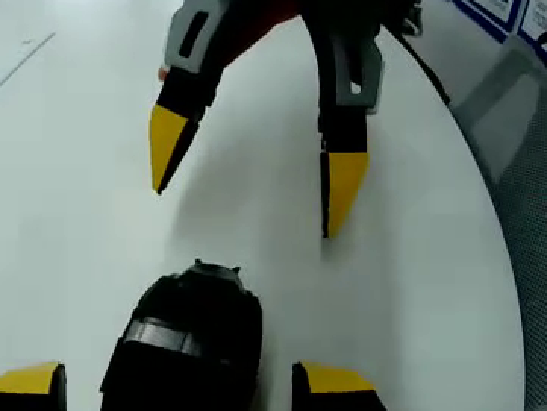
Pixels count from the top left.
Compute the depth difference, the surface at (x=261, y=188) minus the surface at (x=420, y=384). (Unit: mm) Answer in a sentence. Taking the surface at (x=420, y=384) as the reference, the surface at (x=261, y=188) is farther away by 67 millimeters.
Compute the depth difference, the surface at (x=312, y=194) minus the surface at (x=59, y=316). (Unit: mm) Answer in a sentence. Taking the surface at (x=59, y=316) as the reference, the surface at (x=312, y=194) is farther away by 94 millimeters.
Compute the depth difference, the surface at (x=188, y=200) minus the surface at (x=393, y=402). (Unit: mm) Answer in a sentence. Taking the surface at (x=393, y=402) as the reference, the surface at (x=188, y=200) is farther away by 57 millimeters.
